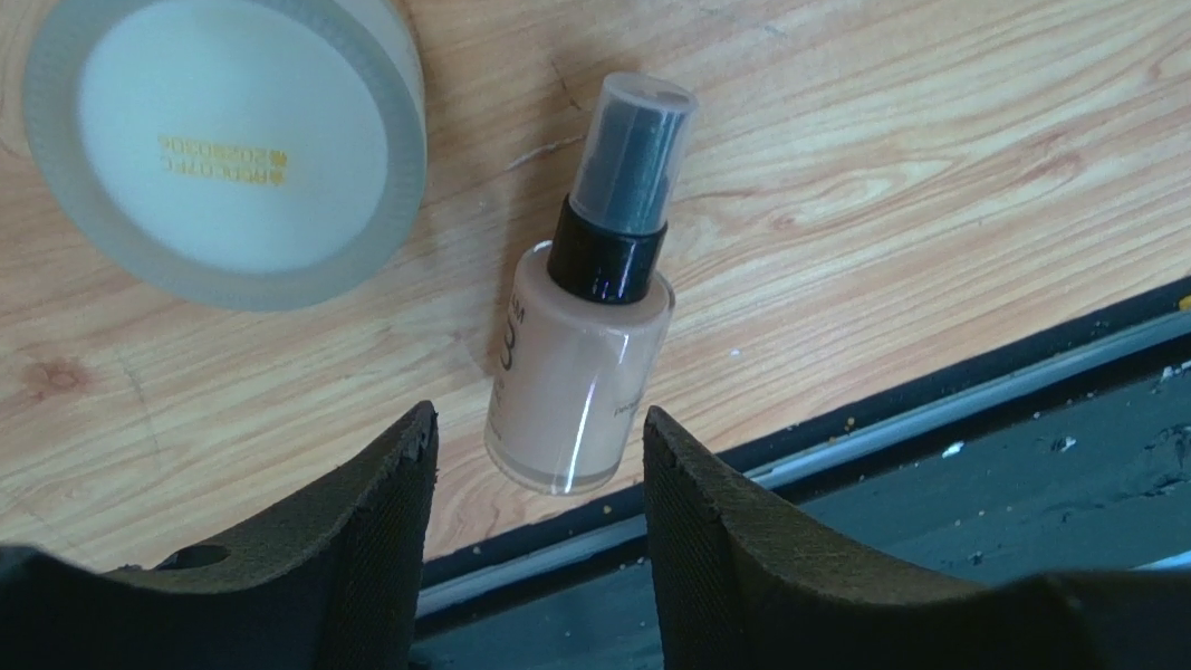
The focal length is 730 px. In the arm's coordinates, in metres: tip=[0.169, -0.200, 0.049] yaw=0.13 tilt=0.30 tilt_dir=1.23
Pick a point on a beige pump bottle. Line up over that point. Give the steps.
Beige pump bottle: pixel (594, 299)
Spot straight below the gripper: (530, 375)
Error right in the image ≈ 0.013 m
Error up in the image ≈ 0.018 m
Image right, in the arm's axes = (cos(yaw), sin(yaw)) = (cos(0.13), sin(0.13)) = (0.992, 0.130)
Image up, in the arm's axes = (-sin(yaw), cos(yaw)) = (-0.130, 0.992)
Move = error right × image right + error up × image up = 0.013 × (0.992, 0.130) + 0.018 × (-0.130, 0.992) = (0.011, 0.020) m
New position = tip + move = (0.169, -0.200) + (0.011, 0.020) = (0.180, -0.180) m
Distance to move = √(0.011² + 0.020²) = 0.023 m
Lined up before the move (within 0.02 m)? 0.023 ≥ 0.02, so no
